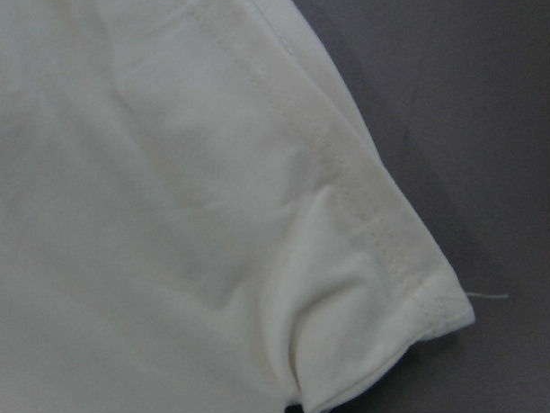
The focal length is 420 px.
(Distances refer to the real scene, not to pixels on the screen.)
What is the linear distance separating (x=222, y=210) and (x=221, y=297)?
35 mm

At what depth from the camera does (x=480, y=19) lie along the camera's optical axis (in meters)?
0.174

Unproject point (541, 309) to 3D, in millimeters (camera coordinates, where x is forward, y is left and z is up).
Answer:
(168, -108, -42)

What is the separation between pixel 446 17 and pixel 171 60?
4.60 inches

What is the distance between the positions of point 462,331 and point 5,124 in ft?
0.686

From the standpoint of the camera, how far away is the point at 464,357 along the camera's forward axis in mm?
168

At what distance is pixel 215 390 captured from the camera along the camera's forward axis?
16.8cm

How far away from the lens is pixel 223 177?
169 millimetres

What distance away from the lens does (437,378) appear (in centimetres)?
16.8

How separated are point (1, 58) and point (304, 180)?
0.140 metres

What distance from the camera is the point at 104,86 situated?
17.5cm

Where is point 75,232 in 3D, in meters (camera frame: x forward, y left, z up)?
(0.176, 0.085, -0.011)

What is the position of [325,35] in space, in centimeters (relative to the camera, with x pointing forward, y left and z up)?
(17.6, -2.2, 7.2)

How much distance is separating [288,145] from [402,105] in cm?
5.1

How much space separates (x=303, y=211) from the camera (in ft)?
0.552

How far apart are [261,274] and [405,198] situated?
0.217ft

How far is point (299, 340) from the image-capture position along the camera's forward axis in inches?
6.47

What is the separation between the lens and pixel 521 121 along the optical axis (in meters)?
0.172
